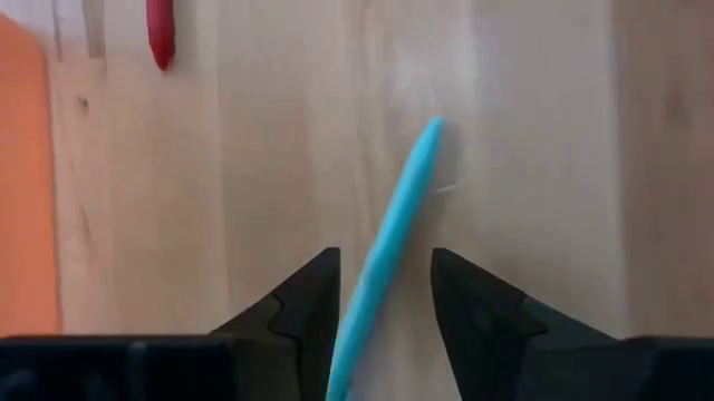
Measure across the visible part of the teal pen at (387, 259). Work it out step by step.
Physical span ≈ 1.0 cm
Opposite edges: (369, 253), (398, 264)
Span in pixels = √((398 − 369)² + (264 − 253)²) = 31 px
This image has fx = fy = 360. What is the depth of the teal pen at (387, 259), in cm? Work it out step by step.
Depth = focal length × physical span ÷ span in pixels = 360 × 1.0 ÷ 31 = 11.6 cm
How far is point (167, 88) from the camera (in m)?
0.13
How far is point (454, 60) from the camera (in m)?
0.12
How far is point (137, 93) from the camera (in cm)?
13.2
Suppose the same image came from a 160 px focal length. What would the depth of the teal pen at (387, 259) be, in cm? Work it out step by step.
Depth = focal length × physical span ÷ span in pixels = 160 × 1.0 ÷ 31 = 5.2 cm
